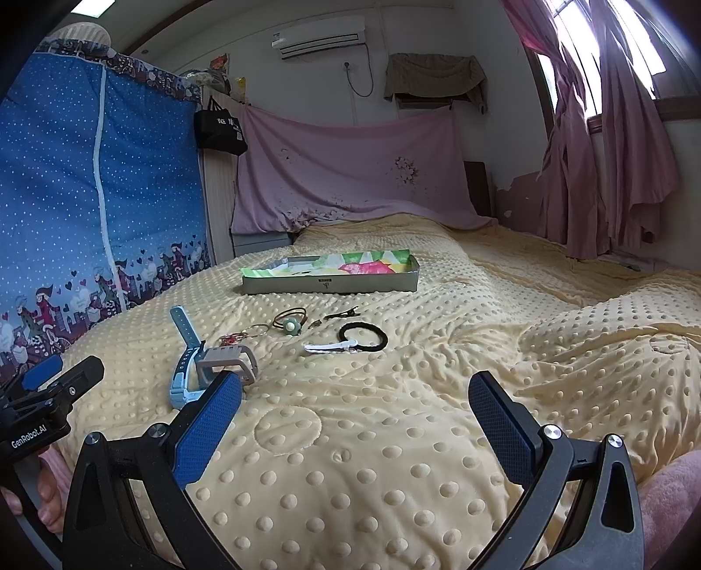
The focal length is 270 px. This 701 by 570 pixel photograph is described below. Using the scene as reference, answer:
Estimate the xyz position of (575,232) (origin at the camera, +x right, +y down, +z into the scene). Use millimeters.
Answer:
(839, -239, 730)

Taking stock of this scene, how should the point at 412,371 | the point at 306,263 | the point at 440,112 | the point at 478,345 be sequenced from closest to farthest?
1. the point at 412,371
2. the point at 478,345
3. the point at 306,263
4. the point at 440,112

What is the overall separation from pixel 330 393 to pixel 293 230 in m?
1.581

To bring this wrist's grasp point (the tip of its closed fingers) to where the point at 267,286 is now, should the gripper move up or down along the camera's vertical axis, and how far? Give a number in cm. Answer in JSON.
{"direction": "up", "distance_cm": 5.4}

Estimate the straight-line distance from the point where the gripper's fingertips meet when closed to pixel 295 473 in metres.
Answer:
0.081

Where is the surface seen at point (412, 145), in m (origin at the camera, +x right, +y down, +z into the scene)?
(0.456, -1.146, 1.789)

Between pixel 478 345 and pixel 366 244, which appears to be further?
pixel 366 244

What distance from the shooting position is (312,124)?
181.5 centimetres

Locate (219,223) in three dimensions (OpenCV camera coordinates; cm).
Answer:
(-87.8, -47.8, 159.0)

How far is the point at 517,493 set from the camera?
0.104 m

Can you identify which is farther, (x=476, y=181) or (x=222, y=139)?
(x=476, y=181)

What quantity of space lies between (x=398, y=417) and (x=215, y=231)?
172.7 centimetres

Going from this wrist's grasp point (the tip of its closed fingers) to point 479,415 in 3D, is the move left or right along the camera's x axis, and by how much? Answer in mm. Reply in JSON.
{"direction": "right", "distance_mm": 50}

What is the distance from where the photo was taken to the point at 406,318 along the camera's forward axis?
0.365 meters

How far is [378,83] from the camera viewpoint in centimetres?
166.9

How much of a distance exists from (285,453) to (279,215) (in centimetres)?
167.5

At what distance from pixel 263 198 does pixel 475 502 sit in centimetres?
186.7

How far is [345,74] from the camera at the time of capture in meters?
1.671

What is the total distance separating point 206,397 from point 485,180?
7.242ft

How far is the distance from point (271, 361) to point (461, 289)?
0.339 meters

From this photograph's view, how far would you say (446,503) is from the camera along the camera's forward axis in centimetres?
10.9

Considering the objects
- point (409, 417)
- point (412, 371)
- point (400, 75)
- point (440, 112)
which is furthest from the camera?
point (440, 112)

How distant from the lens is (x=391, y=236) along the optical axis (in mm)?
1220

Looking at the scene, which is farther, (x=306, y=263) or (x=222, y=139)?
(x=222, y=139)

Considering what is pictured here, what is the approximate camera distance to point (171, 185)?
1.046 metres

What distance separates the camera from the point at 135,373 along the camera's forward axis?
0.263 meters

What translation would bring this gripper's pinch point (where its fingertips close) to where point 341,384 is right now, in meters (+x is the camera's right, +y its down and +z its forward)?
(-0.010, 0.040, 0.095)
